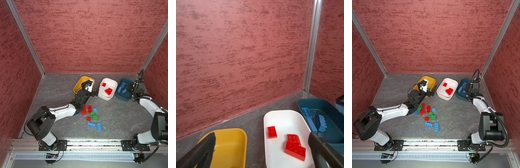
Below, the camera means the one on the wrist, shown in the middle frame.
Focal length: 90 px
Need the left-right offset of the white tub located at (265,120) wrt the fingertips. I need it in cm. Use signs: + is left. -1.8
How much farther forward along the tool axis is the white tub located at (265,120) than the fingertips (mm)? 225
